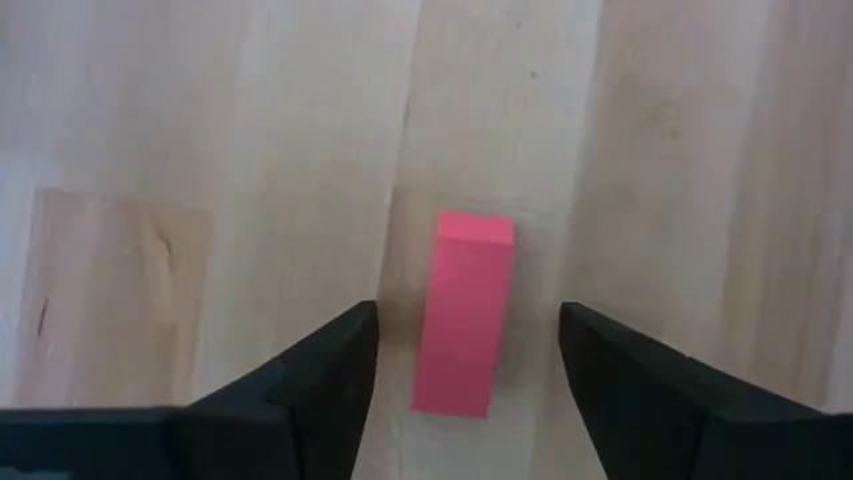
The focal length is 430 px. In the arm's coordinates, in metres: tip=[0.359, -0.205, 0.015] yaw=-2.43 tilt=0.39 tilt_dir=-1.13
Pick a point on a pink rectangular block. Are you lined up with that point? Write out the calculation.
Pink rectangular block: pixel (463, 318)
Going straight down, the gripper lands at: (470, 319)
Error right in the image ≈ -0.004 m
Error up in the image ≈ 0.002 m
Image right, in the arm's axes = (cos(yaw), sin(yaw)) = (cos(-2.43), sin(-2.43)) = (-0.757, -0.653)
Image up, in the arm's axes = (-sin(yaw), cos(yaw)) = (0.653, -0.757)
Move = error right × image right + error up × image up = -0.004 × (-0.757, -0.653) + 0.002 × (0.653, -0.757) = (0.004, 0.001) m
Target = tip + move = (0.359, -0.205) + (0.004, 0.001) = (0.363, -0.204) m
Length of the move = √(0.004² + 0.001²) = 0.004 m
Lined up (within 0.02 m)? 0.004 < 0.02, so yes
